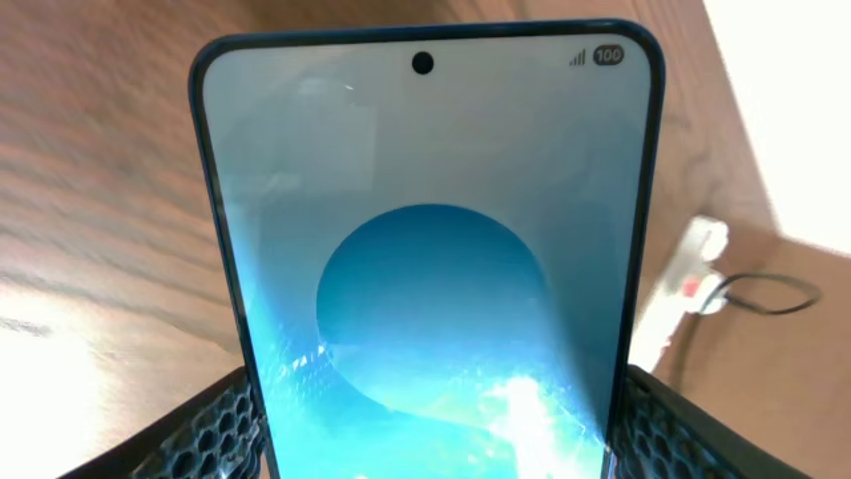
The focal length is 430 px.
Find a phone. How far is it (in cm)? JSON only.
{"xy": [427, 153], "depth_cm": 7.2}
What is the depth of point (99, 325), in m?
0.17
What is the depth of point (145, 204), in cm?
16.3
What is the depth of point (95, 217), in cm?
15.5
